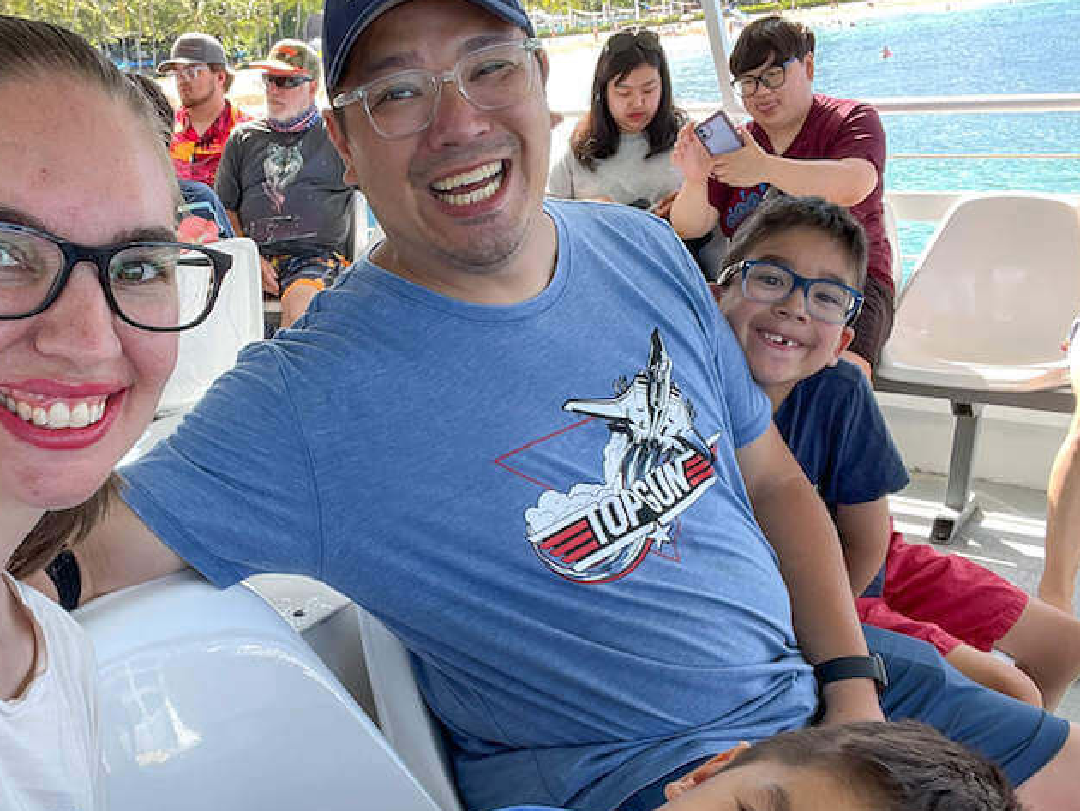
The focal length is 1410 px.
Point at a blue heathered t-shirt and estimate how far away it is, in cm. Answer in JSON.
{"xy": [515, 510], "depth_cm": 135.2}
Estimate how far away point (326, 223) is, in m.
3.771
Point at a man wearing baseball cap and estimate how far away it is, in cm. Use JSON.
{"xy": [290, 184], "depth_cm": 372.4}
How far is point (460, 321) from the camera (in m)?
1.394
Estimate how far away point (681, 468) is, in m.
1.438
